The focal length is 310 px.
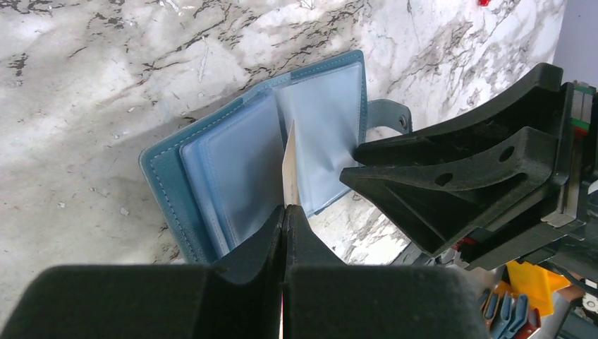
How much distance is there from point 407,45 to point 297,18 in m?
0.11

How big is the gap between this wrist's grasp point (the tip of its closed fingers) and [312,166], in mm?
60

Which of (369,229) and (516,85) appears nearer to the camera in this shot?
(516,85)

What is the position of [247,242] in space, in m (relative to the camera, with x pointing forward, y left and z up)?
(0.096, 0.017, -0.022)

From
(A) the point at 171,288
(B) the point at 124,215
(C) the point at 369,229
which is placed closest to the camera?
(A) the point at 171,288

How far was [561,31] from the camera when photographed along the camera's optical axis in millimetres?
500

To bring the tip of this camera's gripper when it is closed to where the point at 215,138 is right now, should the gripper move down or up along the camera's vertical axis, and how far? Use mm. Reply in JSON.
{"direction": "up", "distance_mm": 33}

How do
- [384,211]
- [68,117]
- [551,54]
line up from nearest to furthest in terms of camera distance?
[68,117], [384,211], [551,54]

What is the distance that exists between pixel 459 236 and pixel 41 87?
7.74 inches

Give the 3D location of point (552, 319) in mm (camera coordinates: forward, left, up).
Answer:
(2019, -1673, -974)

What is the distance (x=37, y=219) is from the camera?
0.392ft

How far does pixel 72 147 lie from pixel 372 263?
0.902 ft

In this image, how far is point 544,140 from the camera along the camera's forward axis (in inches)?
4.62

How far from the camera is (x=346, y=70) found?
0.19 meters

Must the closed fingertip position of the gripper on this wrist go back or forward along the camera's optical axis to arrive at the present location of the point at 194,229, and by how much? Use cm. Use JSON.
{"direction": "back", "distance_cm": 2.2}

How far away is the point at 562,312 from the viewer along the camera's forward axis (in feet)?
6.67

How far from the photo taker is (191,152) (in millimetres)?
116

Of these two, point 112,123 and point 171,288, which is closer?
point 171,288

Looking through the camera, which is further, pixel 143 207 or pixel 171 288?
pixel 143 207

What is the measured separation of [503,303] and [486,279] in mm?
67

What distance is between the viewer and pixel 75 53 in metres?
0.11

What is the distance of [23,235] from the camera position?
118mm

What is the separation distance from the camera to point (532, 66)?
0.44 metres

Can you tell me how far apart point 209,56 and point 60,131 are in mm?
68

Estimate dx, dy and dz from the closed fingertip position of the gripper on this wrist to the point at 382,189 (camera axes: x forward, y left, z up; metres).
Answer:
(0.046, -0.059, 0.008)

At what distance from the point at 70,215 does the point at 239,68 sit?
9.9 cm

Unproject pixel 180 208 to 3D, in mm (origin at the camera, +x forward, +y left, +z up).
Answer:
(119, 48, -14)
